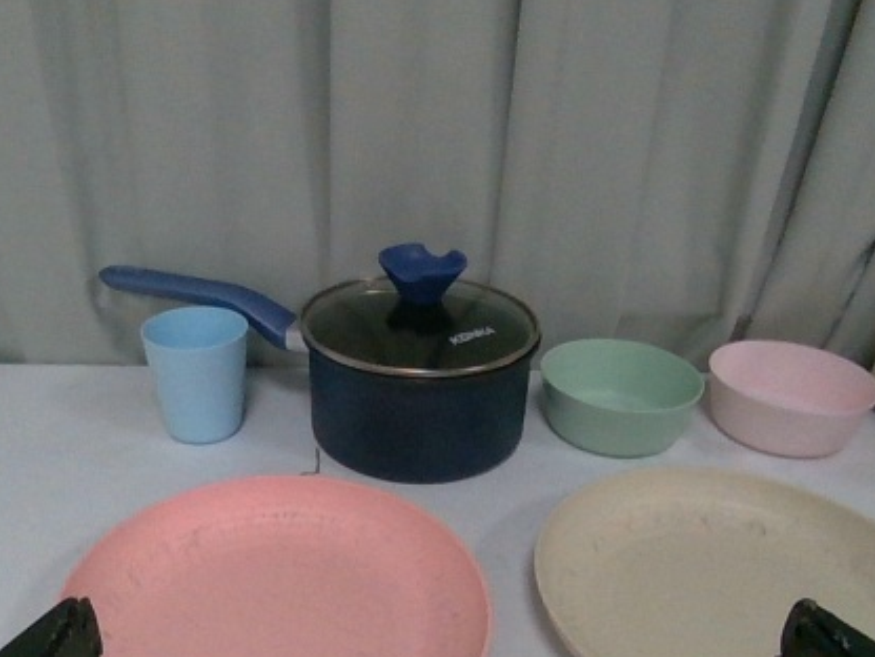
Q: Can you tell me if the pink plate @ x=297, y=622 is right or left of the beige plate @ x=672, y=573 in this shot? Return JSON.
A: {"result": "left"}
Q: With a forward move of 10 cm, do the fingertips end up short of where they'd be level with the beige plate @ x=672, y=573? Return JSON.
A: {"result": true}
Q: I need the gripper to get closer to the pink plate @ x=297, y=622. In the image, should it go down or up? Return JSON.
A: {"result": "down"}
